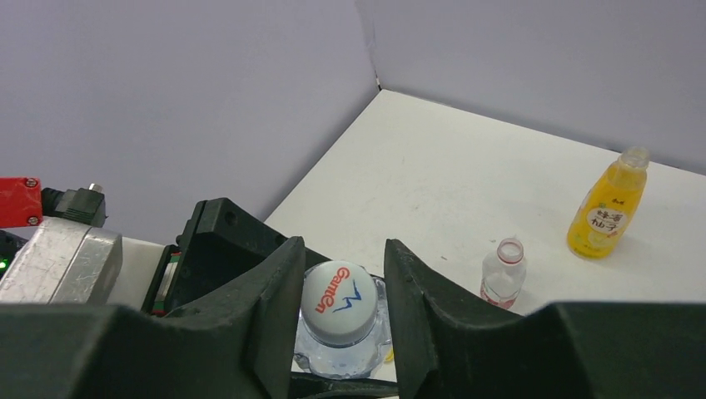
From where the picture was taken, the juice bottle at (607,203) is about 0.48 m away.
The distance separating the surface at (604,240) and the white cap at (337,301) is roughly 0.55 m.
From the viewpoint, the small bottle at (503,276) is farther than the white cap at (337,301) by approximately 0.34 m.
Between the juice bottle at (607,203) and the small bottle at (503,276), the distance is 0.17 m.
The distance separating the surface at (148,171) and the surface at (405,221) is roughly 0.47 m.
